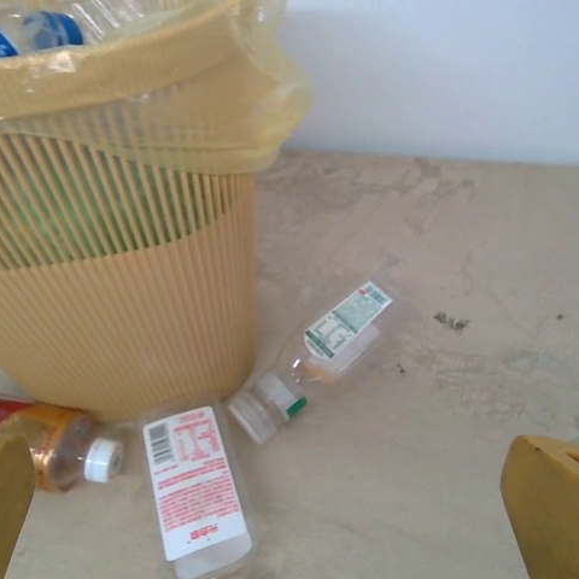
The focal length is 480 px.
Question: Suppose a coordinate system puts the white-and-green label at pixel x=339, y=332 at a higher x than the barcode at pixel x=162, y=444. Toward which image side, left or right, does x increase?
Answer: right

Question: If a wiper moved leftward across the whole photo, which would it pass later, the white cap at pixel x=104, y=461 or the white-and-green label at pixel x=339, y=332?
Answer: the white cap

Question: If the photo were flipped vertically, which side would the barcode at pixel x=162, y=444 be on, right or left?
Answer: left

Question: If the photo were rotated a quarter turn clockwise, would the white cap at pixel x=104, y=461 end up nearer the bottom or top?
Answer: top

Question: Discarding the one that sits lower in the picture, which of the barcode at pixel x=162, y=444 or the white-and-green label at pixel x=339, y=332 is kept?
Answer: the white-and-green label

